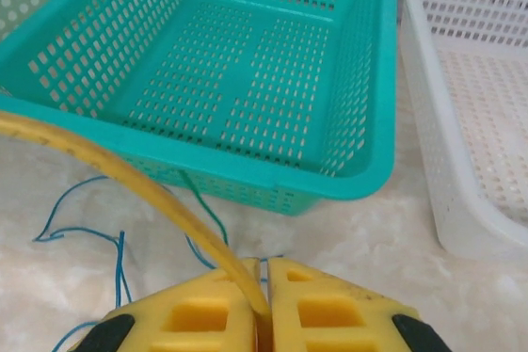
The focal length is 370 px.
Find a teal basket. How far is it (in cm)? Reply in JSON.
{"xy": [219, 51], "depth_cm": 41.4}
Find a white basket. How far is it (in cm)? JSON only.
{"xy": [483, 27], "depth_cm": 43.5}
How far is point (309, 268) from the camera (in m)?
0.08
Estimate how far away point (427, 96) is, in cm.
26.4
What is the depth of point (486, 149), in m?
0.35
